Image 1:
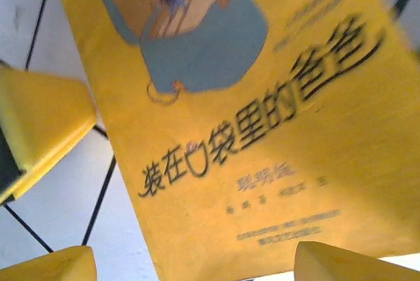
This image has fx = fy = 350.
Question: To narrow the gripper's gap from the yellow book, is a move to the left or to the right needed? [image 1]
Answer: right

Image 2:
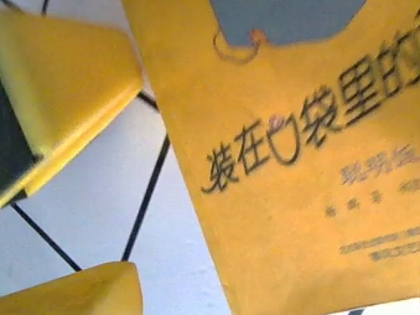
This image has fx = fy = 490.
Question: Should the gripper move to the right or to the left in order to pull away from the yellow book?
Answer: left

